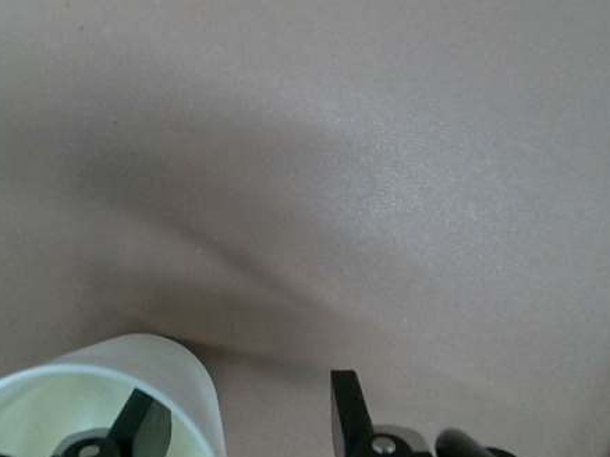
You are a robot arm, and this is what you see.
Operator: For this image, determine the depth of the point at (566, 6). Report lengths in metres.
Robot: 0.193 metres.
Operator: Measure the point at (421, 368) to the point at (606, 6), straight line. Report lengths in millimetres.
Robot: 147 millimetres.
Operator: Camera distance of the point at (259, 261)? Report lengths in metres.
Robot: 0.198 metres.
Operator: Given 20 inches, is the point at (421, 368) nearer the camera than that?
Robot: Yep.
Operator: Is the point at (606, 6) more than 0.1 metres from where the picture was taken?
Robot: Yep.
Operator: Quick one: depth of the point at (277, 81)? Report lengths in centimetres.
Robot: 19.1 centimetres.
